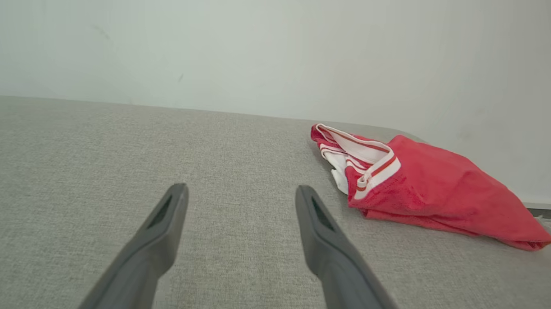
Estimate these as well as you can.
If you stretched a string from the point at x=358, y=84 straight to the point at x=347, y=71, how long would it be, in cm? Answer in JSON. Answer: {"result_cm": 4.4}
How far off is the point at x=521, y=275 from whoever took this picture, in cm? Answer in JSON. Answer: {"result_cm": 24.9}
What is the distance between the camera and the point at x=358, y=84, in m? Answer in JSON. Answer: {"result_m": 0.655}
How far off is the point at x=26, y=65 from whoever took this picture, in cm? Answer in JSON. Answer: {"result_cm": 54.4}
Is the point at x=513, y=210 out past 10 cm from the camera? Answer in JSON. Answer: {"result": true}
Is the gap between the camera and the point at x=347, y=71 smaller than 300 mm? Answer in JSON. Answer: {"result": false}
